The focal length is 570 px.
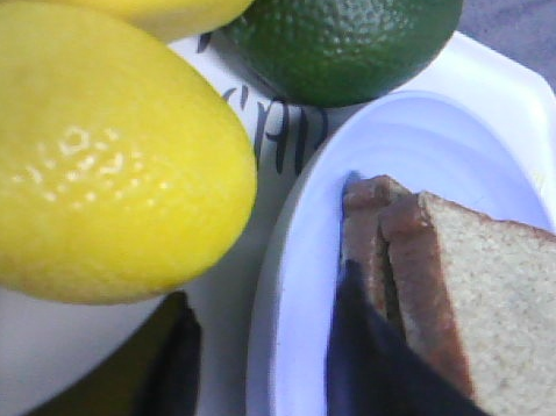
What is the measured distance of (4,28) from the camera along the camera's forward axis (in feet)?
0.323

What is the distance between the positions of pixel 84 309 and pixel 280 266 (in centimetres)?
5.3

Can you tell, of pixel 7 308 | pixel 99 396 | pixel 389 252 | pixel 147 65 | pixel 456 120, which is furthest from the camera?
pixel 456 120

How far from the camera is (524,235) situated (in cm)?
22.7

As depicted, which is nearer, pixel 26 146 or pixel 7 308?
pixel 26 146

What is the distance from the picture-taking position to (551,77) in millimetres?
454

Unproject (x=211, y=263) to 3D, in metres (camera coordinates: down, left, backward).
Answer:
(0.013, 0.015, -0.129)

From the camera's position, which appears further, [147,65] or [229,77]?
[229,77]

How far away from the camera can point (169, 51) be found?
0.120 meters

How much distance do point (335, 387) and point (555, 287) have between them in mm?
150

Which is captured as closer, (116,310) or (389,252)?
(116,310)

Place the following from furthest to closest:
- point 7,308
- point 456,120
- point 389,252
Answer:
point 456,120
point 389,252
point 7,308

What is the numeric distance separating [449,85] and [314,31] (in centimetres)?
16.9

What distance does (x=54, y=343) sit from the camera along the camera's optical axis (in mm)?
142

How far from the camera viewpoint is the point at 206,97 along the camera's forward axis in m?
0.121

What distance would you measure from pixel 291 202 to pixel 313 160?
17mm

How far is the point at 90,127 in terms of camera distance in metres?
0.099

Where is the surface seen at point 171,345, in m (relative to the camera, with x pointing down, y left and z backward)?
(0.024, 0.018, -0.098)

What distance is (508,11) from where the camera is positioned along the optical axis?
41.0cm

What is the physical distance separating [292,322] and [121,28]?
0.120 meters

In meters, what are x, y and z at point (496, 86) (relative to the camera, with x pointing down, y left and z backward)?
(-0.074, -0.133, -0.351)

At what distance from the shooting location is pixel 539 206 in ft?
0.940

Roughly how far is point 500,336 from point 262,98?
4.58 inches
